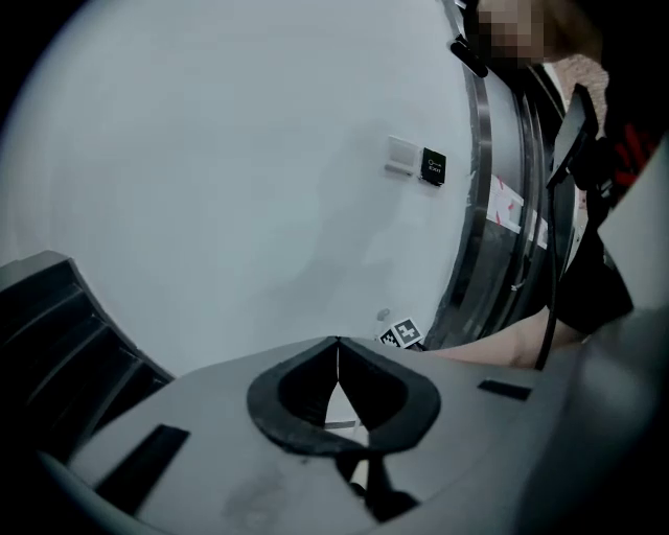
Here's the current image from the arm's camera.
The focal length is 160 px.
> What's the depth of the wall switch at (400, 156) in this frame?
About 35.3 cm
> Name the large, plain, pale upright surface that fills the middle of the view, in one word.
Wall
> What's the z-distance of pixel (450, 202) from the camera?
About 40.7 cm
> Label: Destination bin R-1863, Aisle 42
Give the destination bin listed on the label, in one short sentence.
The destination bin is R-1863.
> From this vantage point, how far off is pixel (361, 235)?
About 40.4 cm
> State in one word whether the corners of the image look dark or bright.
Dark
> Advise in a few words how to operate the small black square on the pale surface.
Press it gently, without prying.
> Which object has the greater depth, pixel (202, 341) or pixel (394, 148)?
Pixel (202, 341)
